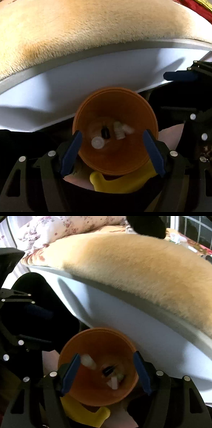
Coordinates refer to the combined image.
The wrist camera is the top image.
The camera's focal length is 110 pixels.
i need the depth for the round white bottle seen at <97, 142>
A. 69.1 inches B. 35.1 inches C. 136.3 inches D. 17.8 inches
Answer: D.
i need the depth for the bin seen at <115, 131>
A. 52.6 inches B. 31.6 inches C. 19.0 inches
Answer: C.
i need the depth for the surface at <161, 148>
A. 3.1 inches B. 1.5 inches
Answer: A.
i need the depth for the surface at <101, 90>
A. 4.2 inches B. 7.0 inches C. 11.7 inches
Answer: C.
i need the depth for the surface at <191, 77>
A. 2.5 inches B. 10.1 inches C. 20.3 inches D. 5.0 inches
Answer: D.
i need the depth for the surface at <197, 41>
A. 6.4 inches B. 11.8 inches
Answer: A.
